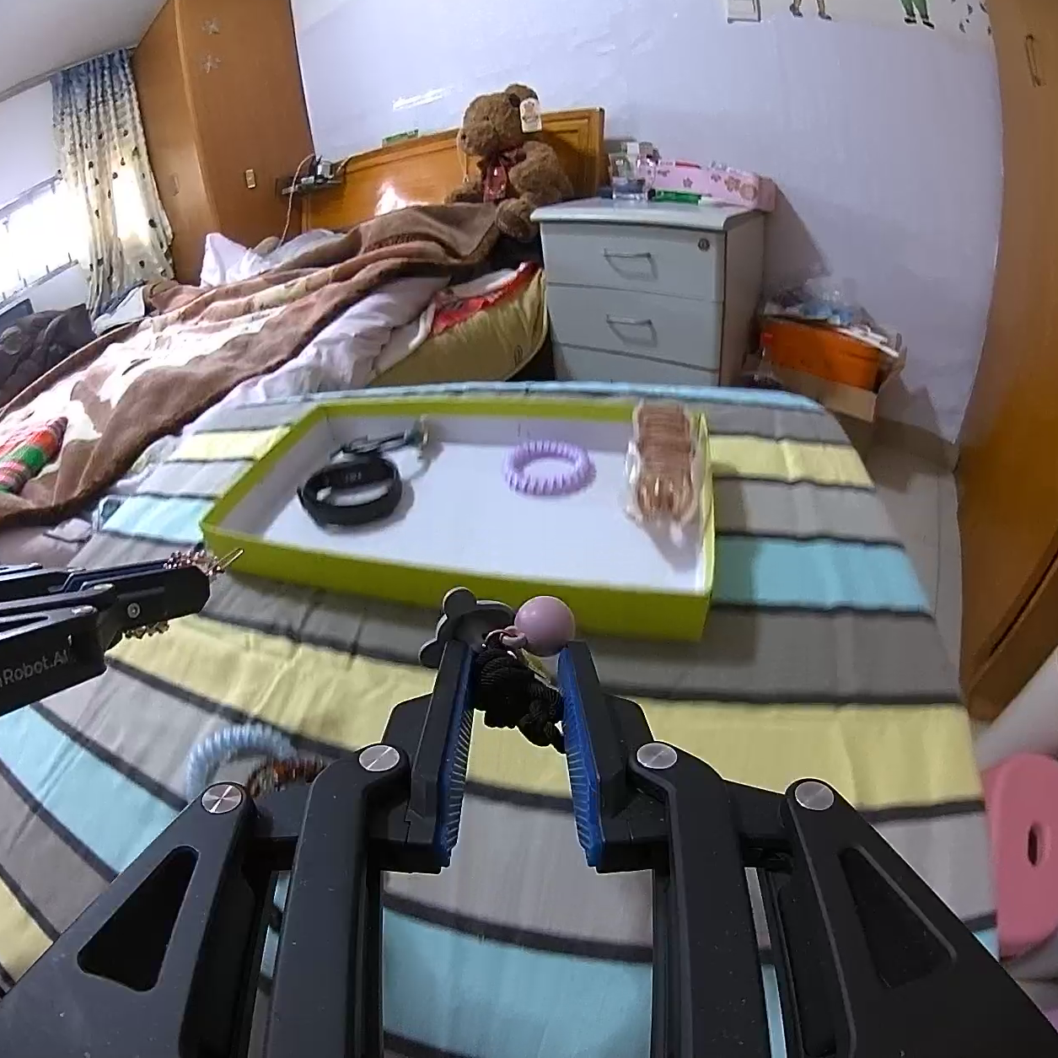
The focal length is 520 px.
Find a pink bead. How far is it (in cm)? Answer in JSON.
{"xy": [545, 618], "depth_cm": 12.1}
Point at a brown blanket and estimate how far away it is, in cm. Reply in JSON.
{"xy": [147, 378], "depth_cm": 73.5}
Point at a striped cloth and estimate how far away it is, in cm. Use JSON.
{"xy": [817, 671], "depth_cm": 18.8}
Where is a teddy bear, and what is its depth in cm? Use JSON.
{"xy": [522, 177], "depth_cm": 98.1}
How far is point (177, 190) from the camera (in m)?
1.64
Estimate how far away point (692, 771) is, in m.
0.07
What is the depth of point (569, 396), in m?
0.40
